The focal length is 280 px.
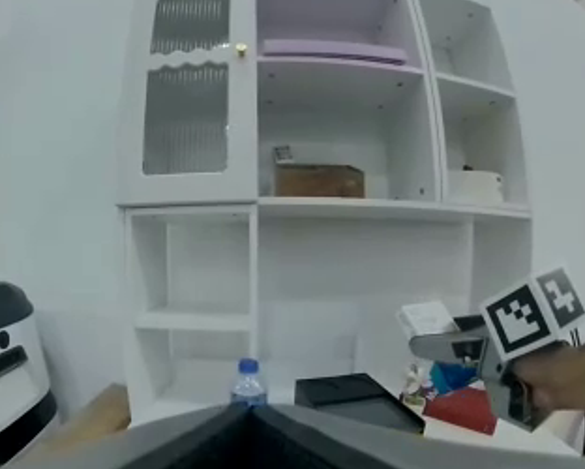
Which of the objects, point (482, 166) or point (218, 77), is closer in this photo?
point (218, 77)

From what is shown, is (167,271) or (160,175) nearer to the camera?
(160,175)

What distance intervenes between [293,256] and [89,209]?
0.72 metres

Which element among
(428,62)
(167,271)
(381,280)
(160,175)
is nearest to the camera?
(160,175)

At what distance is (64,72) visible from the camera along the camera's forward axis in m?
0.86

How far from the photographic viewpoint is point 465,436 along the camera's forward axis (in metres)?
0.51

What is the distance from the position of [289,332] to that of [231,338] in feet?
0.59

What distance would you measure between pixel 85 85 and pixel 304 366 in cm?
129.5

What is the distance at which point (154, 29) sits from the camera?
21.53 inches

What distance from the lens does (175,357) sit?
2.527ft

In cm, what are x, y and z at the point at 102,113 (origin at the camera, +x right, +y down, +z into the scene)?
(-66.6, -45.9, 85.1)

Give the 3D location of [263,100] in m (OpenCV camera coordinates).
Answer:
(-0.073, -0.373, 0.753)

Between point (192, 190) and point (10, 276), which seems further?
point (10, 276)

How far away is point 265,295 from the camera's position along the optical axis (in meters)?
0.84

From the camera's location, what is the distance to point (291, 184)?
629mm

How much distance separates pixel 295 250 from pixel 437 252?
0.47 meters

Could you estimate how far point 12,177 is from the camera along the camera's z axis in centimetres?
83.4

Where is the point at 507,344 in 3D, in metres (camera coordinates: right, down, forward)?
(0.218, 0.102, 0.240)

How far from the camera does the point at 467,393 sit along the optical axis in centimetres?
66.1

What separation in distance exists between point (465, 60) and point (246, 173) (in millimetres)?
877

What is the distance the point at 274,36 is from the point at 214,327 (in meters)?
0.87

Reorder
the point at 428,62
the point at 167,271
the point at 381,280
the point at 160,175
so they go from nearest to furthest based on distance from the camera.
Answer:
the point at 160,175
the point at 428,62
the point at 167,271
the point at 381,280

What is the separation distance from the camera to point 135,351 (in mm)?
527
